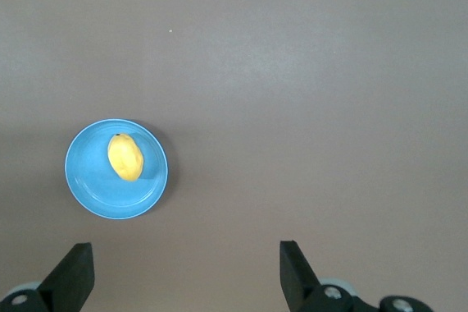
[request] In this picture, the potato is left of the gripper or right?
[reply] left
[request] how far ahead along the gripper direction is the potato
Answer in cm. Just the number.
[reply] 39.3
